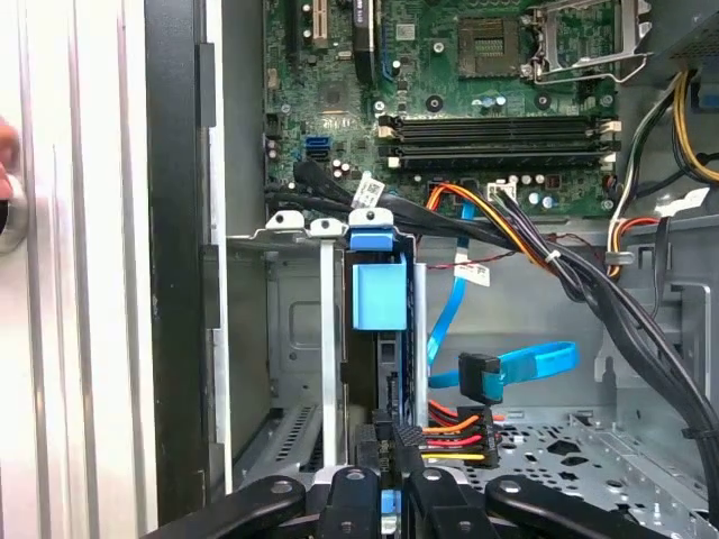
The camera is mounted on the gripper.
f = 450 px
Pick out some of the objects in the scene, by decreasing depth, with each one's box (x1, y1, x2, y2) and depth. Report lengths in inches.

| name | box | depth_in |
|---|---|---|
| green motherboard | [265, 0, 617, 217] | 12.2 |
| black RAM slot | [399, 130, 594, 145] | 11.9 |
| black RAM slot | [395, 122, 597, 137] | 11.8 |
| black RAM slot | [379, 140, 619, 157] | 11.5 |
| black RAM slot | [398, 148, 607, 171] | 11.4 |
| black cable bundle | [267, 162, 719, 527] | 8.4 |

